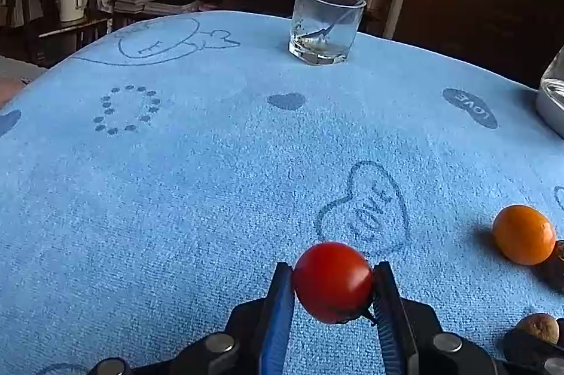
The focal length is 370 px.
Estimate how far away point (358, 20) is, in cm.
37.0
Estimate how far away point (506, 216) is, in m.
0.214
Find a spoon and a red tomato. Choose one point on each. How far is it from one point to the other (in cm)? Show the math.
Spoon: pixel (311, 39), depth ≈ 37.2 cm
Red tomato: pixel (331, 274), depth ≈ 11.0 cm
Offset across the image ≈ 17.9 cm
Depth offset = 37.2 - 11.0 = 26.2 cm
Straight-line distance = √(offset across the image² + depth offset²) = √(17.9² + 26.2²) = 31.7 cm
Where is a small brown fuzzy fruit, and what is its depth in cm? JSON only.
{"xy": [540, 325], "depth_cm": 15.8}
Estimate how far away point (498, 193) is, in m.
0.266
